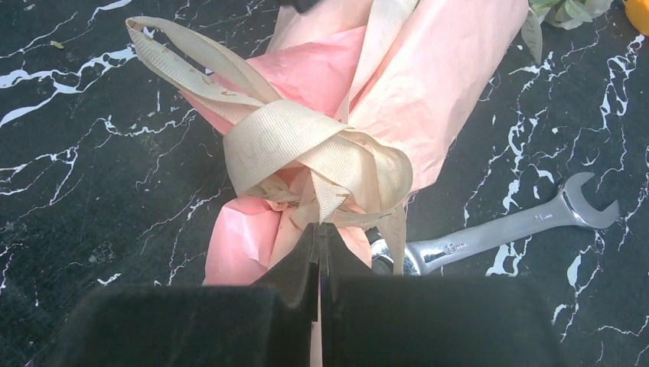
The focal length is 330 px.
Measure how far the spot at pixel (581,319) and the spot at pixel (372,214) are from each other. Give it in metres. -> I'd say 0.201 metres.
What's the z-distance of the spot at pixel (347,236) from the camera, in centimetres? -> Maybe 16.2 centimetres.
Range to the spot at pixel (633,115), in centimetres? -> 31.4 centimetres or so.
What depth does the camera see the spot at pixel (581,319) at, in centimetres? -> Roughly 23.7 centimetres from the viewpoint.
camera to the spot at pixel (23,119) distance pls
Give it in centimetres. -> 21.9 centimetres or so.
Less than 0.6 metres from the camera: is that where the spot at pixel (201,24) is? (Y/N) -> Y
